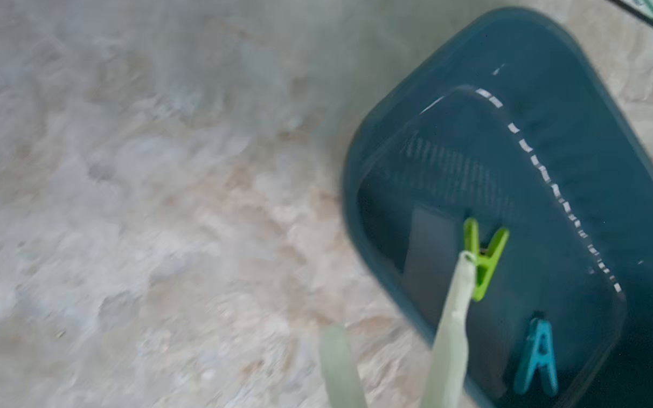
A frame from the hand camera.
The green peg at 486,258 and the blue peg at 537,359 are 3.0 in apart.
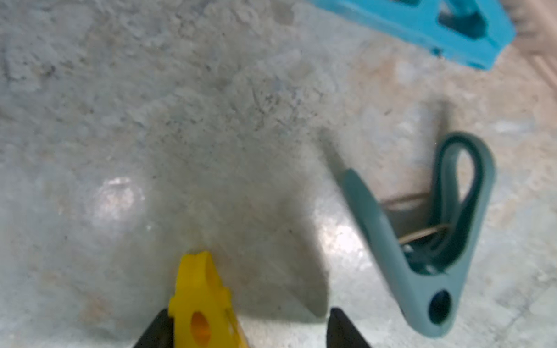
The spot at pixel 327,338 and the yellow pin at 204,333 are 1.5 in apart.
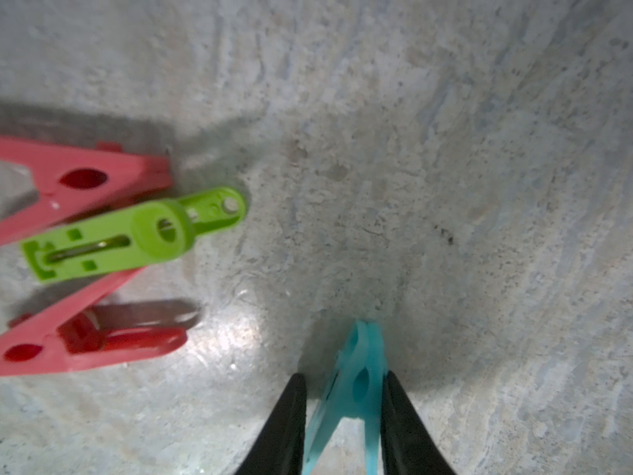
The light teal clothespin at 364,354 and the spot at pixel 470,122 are 2.9 in apart.
